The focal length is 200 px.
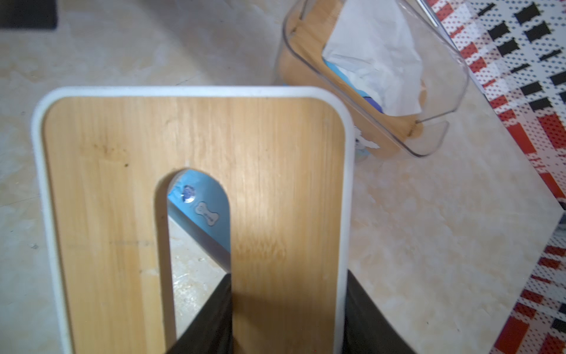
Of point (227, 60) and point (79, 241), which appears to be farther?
point (227, 60)

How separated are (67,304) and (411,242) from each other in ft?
1.212

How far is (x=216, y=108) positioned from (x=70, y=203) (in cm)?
7.2

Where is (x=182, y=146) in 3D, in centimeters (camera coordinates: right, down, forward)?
(-4.0, -1.0, 7.7)

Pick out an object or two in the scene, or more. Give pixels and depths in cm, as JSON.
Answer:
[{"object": "bamboo-topped lid", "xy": [276, 183], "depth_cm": 7.6}]

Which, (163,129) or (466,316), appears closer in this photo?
(163,129)

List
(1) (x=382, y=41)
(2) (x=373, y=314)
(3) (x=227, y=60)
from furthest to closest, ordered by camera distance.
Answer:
1. (3) (x=227, y=60)
2. (1) (x=382, y=41)
3. (2) (x=373, y=314)

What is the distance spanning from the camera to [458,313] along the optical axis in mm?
320

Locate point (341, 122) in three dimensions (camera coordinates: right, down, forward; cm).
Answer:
(2.1, -1.8, 7.2)

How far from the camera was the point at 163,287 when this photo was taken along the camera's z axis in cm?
8.7

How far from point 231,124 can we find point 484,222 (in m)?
0.463

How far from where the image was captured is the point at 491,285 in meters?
0.338

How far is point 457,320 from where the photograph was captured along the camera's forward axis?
0.318 meters

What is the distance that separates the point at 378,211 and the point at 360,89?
0.168m

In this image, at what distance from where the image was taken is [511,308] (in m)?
0.344

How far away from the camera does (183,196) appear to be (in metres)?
0.183

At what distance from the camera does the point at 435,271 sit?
1.031 ft

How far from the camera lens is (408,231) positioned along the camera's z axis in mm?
307
